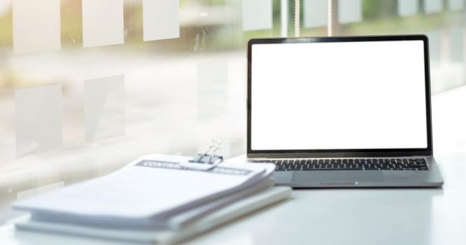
farthest of the stack of white paper and the laptop - the laptop
breadth of the laptop - 0.29 meters
the laptop keyboard major axis length - 0.27 meters
range the laptop screen bezel seen at 343,150 to the laptop keyboard seen at 350,164 - 0.07 meters
